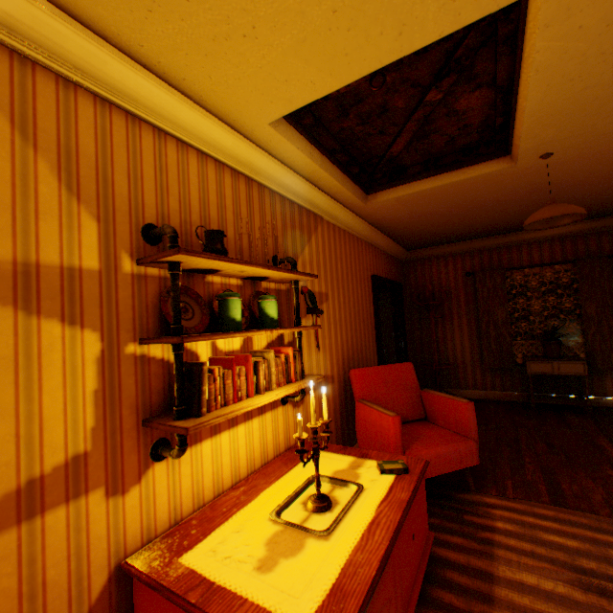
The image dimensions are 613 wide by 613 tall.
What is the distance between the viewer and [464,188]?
3613mm

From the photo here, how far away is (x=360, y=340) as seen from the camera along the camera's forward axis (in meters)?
4.35

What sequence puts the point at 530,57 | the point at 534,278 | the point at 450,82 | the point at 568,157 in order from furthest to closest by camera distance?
1. the point at 534,278
2. the point at 568,157
3. the point at 450,82
4. the point at 530,57

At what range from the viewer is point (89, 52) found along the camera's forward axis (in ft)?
4.84

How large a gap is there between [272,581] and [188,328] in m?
1.28

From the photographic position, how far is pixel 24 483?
3.98 feet

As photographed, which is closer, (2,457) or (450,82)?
(2,457)

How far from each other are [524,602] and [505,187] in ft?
12.6

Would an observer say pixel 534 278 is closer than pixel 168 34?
No

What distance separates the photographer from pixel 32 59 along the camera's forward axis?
1.34 m

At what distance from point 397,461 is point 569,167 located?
3510 millimetres

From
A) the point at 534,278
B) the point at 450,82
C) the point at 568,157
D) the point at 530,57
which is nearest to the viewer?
the point at 530,57

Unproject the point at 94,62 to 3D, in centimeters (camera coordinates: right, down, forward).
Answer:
(-104, -120, 151)

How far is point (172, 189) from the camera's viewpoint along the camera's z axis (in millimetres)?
1908

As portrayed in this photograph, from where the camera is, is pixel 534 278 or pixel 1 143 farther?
pixel 534 278

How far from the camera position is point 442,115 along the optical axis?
2.62m

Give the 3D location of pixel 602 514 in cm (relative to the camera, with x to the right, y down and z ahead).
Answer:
(246, 173, 254)

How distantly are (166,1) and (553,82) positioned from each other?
233 cm

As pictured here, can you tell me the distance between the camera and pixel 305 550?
57.5 inches

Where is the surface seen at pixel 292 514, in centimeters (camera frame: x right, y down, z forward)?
(-8, 118, 174)

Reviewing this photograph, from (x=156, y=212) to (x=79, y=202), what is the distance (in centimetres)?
40

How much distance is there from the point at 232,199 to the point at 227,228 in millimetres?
248

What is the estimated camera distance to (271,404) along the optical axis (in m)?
2.55
